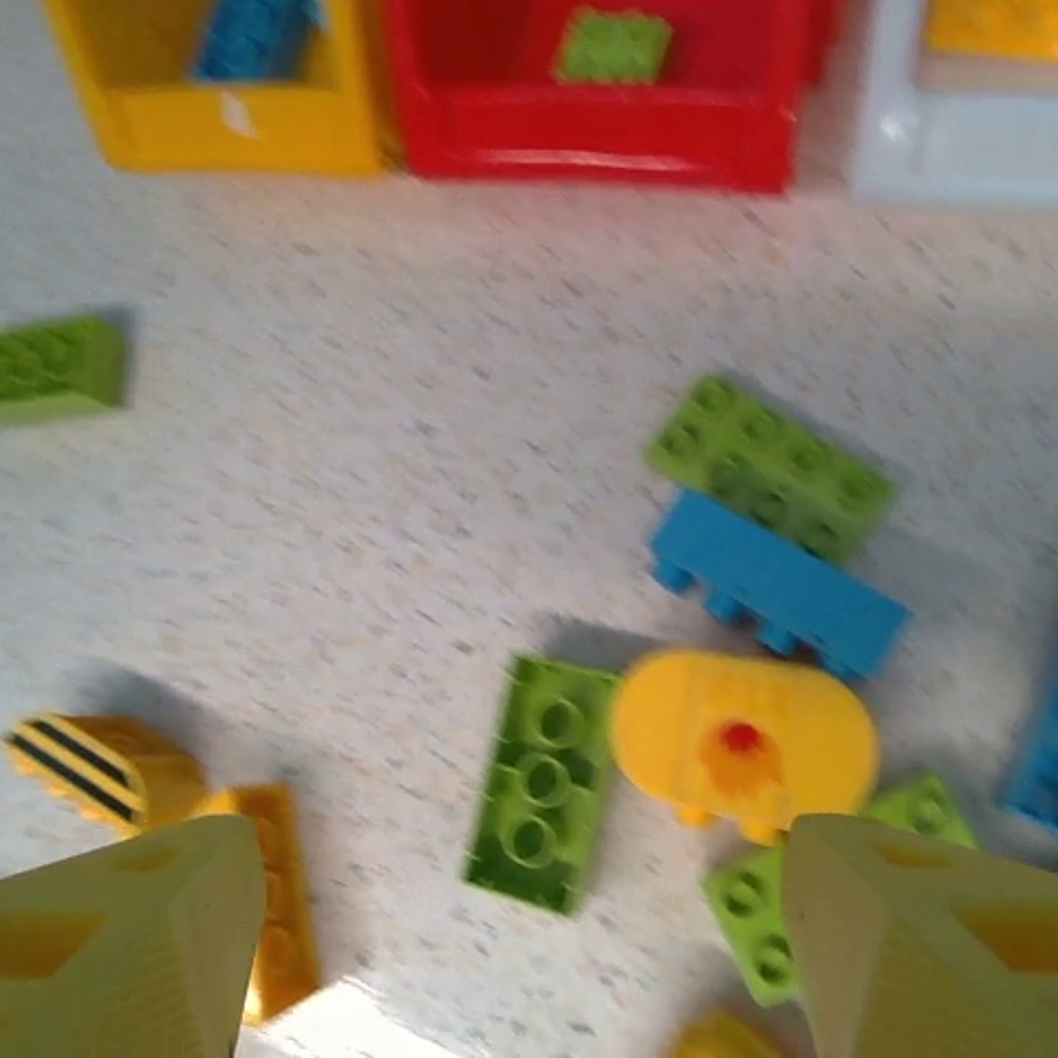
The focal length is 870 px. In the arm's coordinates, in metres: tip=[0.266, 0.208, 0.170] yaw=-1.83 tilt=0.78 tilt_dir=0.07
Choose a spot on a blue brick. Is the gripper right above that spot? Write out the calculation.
Blue brick: pixel (757, 574)
Where the gripper would land: (676, 811)
Offset right in the picture ≈ 0.023 m
Offset up in the picture ≈ 0.057 m
Picture right, in the arm's axes = (cos(yaw), sin(yaw)) = (cos(-1.83), sin(-1.83)) = (-0.256, -0.967)
Picture up, in the arm's axes = (-sin(yaw), cos(yaw)) = (0.967, -0.256)
Move = offset right × picture right + offset up × picture up = 0.023 × (-0.256, -0.967) + 0.057 × (0.967, -0.256) = (0.049, -0.037) m
New position = tip + move = (0.266, 0.208) + (0.049, -0.037) = (0.315, 0.171) m
Length of the move = √(0.049² + (-0.037)²) = 0.061 m
Lined up (within 0.02 m)? 0.061 ≥ 0.02, so no
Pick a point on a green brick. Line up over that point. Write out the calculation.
Green brick: pixel (728, 446)
Where the gripper would land: (676, 811)
Offset right in the picture ≈ 0.018 m
Offset up in the picture ≈ 0.100 m
Picture right, in the arm's axes = (cos(yaw), sin(yaw)) = (cos(-1.83), sin(-1.83)) = (-0.256, -0.967)
Picture up, in the arm's axes = (-sin(yaw), cos(yaw)) = (0.967, -0.256)
Move = offset right × picture right + offset up × picture up = 0.018 × (-0.256, -0.967) + 0.100 × (0.967, -0.256) = (0.092, -0.043) m
New position = tip + move = (0.266, 0.208) + (0.092, -0.043) = (0.358, 0.165) m
Length of the move = √(0.092² + (-0.043)²) = 0.102 m
Lined up before the move (within 0.02 m)? 0.102 ≥ 0.02, so no
